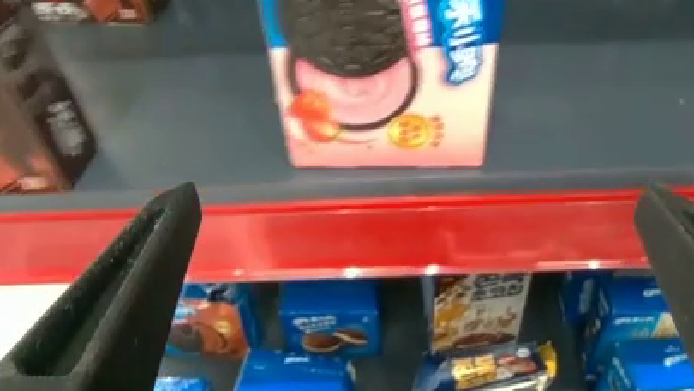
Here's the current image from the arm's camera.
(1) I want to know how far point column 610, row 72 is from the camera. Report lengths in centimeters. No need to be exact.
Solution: 32
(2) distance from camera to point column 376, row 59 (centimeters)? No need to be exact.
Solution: 24
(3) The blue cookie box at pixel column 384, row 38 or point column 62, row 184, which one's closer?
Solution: blue cookie box at pixel column 384, row 38
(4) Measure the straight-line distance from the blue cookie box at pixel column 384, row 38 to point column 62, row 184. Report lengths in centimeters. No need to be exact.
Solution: 17
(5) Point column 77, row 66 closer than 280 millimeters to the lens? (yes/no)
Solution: no
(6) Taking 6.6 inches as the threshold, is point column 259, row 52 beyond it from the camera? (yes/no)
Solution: yes
